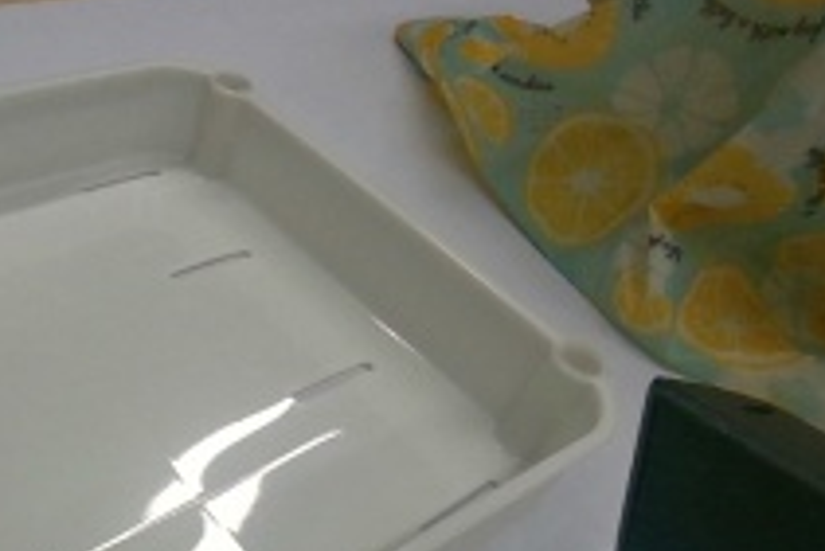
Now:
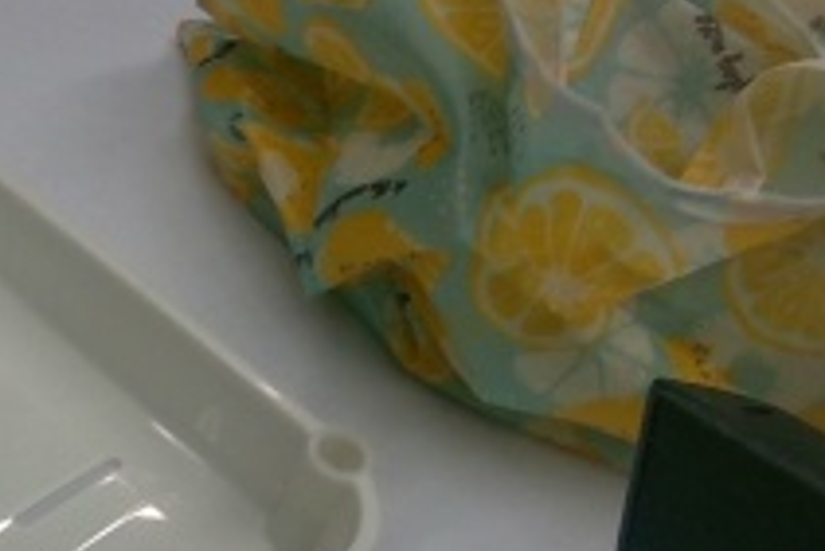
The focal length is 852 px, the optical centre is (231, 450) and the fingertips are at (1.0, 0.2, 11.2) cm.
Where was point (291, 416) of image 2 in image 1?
[538, 329]
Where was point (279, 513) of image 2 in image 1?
[511, 417]
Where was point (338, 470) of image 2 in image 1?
[581, 373]
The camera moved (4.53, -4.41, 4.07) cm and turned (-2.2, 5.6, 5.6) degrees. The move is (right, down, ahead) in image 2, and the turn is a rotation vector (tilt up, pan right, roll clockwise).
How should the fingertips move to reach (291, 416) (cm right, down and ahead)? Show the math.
Match in image 1: (538, 329)
Lens distortion: small
With the camera's turn undone = (538, 329) rotated by (2.2, -5.6, -5.6) degrees = (434, 275)
Parallax in x = 434 − 291 = 143 px
Pixels from centre = 434 − 231 = 203 px
Depth = (focal length × move right − pixels from centre × move ahead) ÷ parallax = (852 × 4.53 − 203 × 4.07) ÷ 143 = (3859.56 − 826.21) ÷ 143 = 3033.35 ÷ 143 = 21.2 cm
Right of the camera = (x − centre x) × depth ÷ focal length = (291 − 231) × 21.2 ÷ 852 = 1.5 cm
Down from the camera = (y − centre y) × depth ÷ focal length = (416 − 450) × 21.2 ÷ 852 = -0.8 cm
Offset = (right, down, depth) − fingertips = (1.5, -0.8, 21.2) − (1.0, 0.2, 11.2) = (0.5, -1.0, 10.0) cm
Between the fingers? no
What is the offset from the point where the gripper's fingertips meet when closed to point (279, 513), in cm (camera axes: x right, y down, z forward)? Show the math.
Match in image 1: (511, 417)
Lens distortion: small
With the camera's turn undone = (511, 417) rotated by (2.2, -5.6, -5.6) degrees = (416, 363)
Parallax in y = 363 − 513 = -150 px
Pixels from centre = 363 − 450 = -87 px
Depth = (focal length × move down − pixels from centre × move ahead) ÷ parallax = (852 × (-4.41) − (-87) × 4.07) ÷ (-150) = (-3757.32 − (-354.09)) ÷ (-150) = -3403.23 ÷ (-150) = 22.7 cm
Right of the camera = (x − centre x) × depth ÷ focal length = (279 − 231) × 22.7 ÷ 852 = 1.3 cm
Down from the camera = (y − centre y) × depth ÷ focal length = (513 − 450) × 22.7 ÷ 852 = 1.7 cm
Offset = (right, down, depth) − fingertips = (1.3, 1.7, 22.7) − (1.0, 0.2, 11.2) = (0.3, 1.5, 11.5) cm
Between the fingers? no
